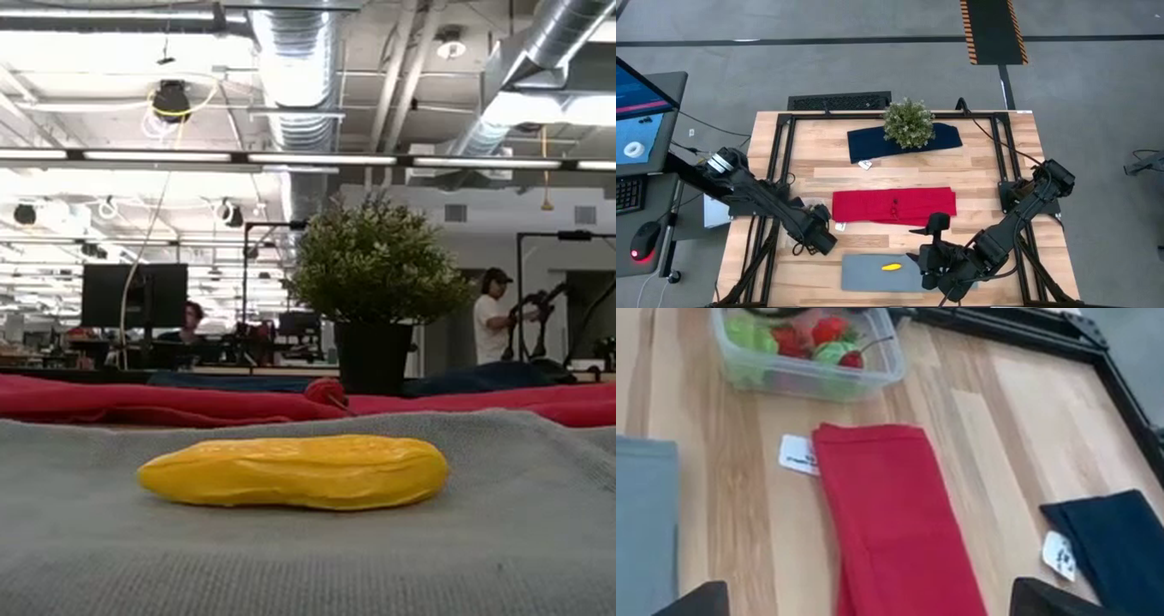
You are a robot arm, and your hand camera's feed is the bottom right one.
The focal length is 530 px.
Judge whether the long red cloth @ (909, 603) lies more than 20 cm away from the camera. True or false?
True

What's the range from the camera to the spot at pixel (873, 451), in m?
Approximately 0.461 m

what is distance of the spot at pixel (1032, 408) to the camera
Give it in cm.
Approximately 64.8 cm

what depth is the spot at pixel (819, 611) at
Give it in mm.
Approximately 359 mm

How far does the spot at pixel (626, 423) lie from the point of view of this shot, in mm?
Approximately 379 mm

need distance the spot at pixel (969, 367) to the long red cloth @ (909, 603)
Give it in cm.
Approximately 34.1 cm

